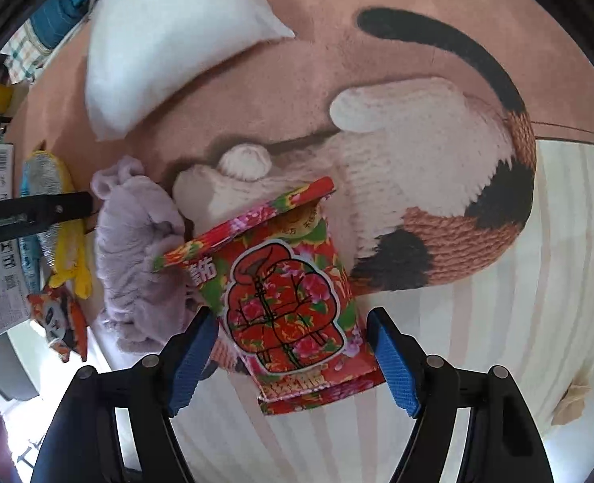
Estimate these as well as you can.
For this image, determine the depth of the lilac cloth seen at column 141, row 254. I need it in centimeters. A rough figure will do. Format: JSON
Answer: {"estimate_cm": 11}
what is distance of the red floral packet seen at column 289, row 294 to the camera
I need it in centimeters. A rough figure will do. Format: JSON
Answer: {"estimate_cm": 10}
which one is more distant point column 227, row 256 or point column 396, row 293
Format: JSON
Answer: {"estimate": "point column 396, row 293"}
Which lies at the greater depth: point column 377, row 397 or point column 400, row 205? Format: JSON
Answer: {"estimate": "point column 377, row 397"}
What's the depth to point column 314, row 45 (centimeters)? A rough figure will do. Format: JSON
Answer: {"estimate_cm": 10}
What distance separates point column 173, row 232 from the camera (centimeters)? A rough figure will do. Format: JSON
Answer: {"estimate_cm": 12}
dist the lilac cloth seen at column 141, row 254 to the red floral packet seen at column 289, row 294 (centimeters)? A rough figure will do. Format: JSON
Answer: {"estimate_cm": 8}
distance from camera to point column 355, row 238 (centimeters)? A rough figure will do. Format: JSON
Answer: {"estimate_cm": 12}
